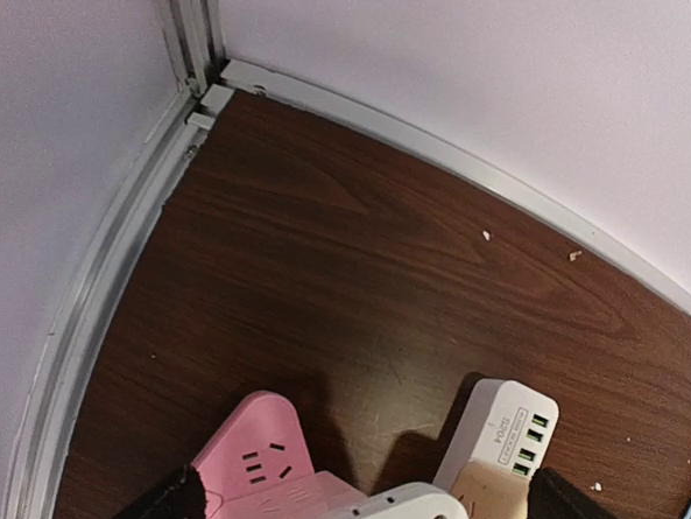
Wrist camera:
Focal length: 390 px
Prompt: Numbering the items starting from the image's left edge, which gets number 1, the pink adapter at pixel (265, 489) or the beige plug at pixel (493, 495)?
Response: The pink adapter

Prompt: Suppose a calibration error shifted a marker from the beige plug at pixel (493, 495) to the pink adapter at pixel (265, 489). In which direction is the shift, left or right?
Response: Left

